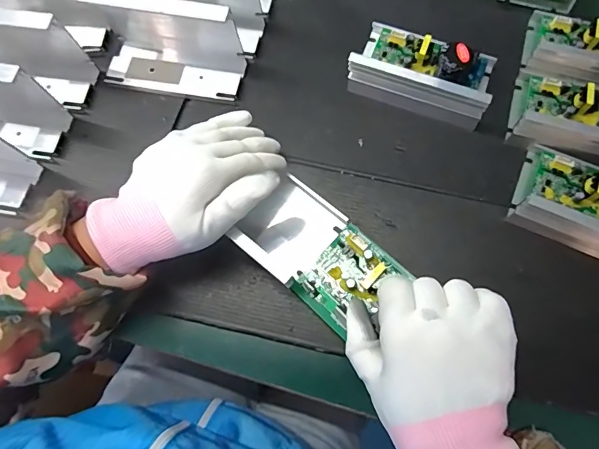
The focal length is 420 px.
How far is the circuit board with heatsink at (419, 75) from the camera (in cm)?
39.8
